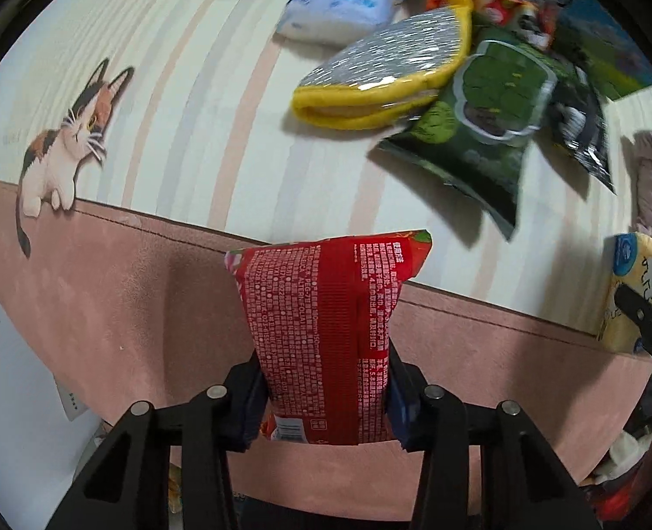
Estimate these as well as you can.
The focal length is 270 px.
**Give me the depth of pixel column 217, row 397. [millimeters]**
74mm.

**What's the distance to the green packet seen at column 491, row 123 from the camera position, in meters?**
0.103m.

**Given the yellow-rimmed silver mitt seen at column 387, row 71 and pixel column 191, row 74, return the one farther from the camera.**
Pixel column 191, row 74.

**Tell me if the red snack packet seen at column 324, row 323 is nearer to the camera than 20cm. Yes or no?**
Yes.

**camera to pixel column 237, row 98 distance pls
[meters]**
0.150m.

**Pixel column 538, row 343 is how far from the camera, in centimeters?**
15.5cm.

